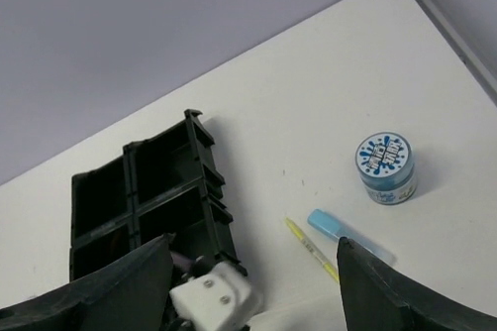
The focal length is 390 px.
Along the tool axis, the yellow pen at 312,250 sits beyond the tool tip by 19.1 cm.
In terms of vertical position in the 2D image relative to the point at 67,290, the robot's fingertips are further up.
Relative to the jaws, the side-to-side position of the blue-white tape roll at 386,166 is 13.9 cm to the right.
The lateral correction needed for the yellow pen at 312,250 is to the right.
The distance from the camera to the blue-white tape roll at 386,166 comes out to 44.1 cm.
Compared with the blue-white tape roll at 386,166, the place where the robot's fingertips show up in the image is lower.
